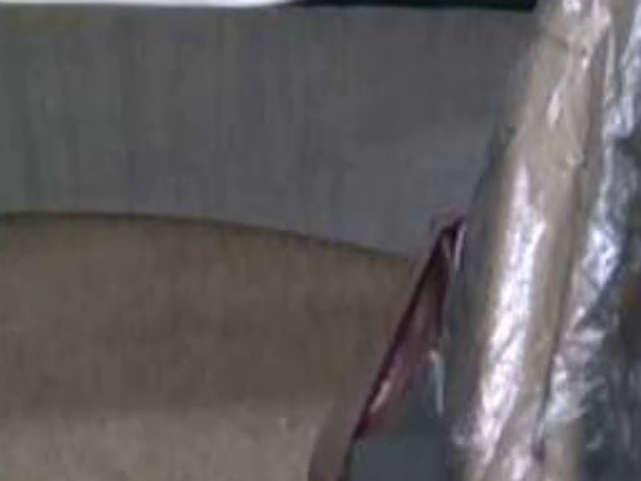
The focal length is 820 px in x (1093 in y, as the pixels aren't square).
Operator: The point at 317,239 is how far from the point at 232,219?
1) 6.1 centimeters 2) 2.8 centimeters
Robot: 1
Operator: Does the gap between the lens and the point at 317,239 exceed 40 centimeters?
1) No 2) Yes
Robot: 2
Operator: Checking: how far is the point at 20,313 from my camera right now?
1) 115.2 centimeters 2) 79.5 centimeters 3) 54.8 centimeters
Robot: 3
Operator: What's the as-the-crow-flies distance from the point at 167,303 to the point at 379,189?
1) 7.5 centimeters 2) 15.4 centimeters
Robot: 2
Operator: What distance is the point at 232,219 from the camera at?
1) 38.7 centimeters 2) 57.4 centimeters 3) 26.1 centimeters
Robot: 2
Operator: Tell me the distance between the camera and the point at 379,189.
1) 239.1 centimeters 2) 143.4 centimeters 3) 86.0 centimeters 4) 51.6 centimeters
Robot: 4
Operator: How far away from the viewer does the point at 167,303 sit?
1) 55.4 centimeters 2) 87.6 centimeters
Robot: 1
